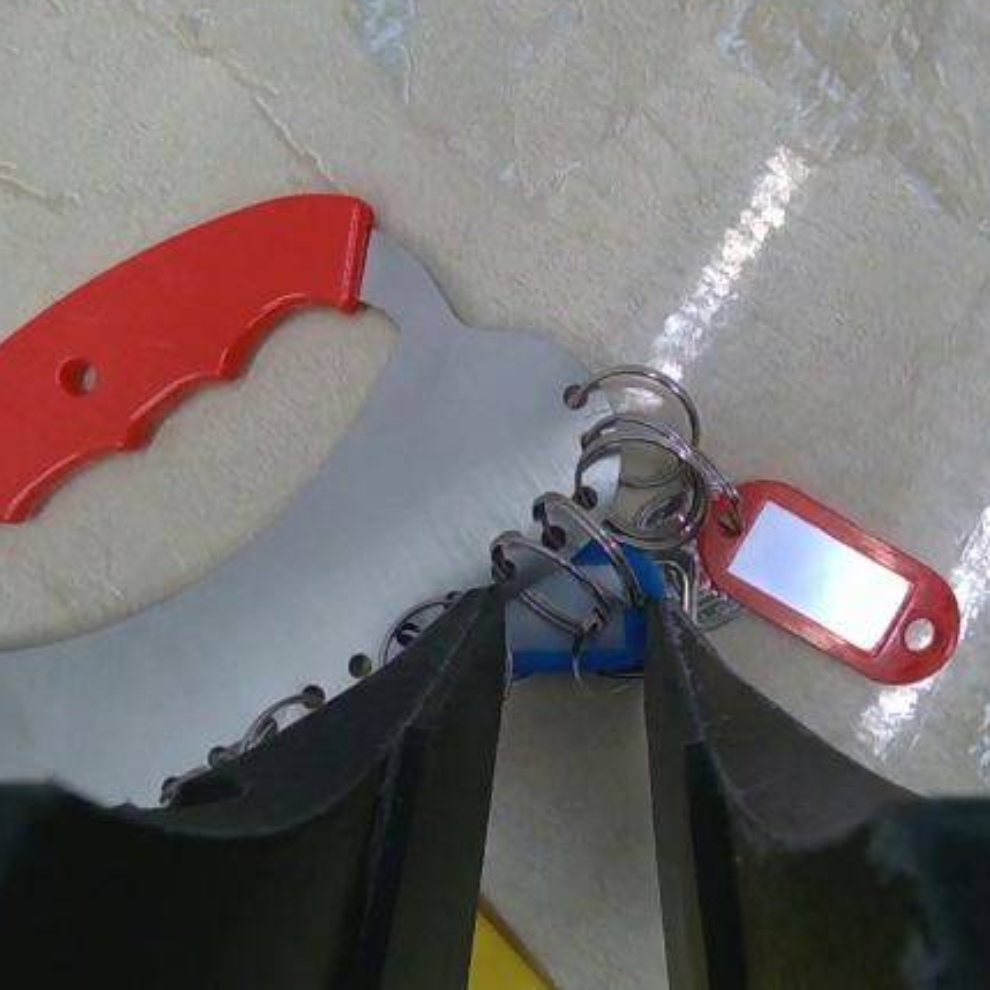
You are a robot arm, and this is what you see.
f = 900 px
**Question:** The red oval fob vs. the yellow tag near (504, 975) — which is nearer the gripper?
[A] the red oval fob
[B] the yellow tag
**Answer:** A

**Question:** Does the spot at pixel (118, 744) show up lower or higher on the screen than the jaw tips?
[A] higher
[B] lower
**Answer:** B

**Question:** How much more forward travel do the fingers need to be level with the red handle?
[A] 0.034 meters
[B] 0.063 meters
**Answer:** A

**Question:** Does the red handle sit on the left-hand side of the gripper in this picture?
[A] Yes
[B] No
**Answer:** A

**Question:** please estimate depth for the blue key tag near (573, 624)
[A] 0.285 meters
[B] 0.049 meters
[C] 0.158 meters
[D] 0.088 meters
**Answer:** C

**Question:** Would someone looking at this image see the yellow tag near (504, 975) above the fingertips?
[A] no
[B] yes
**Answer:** A

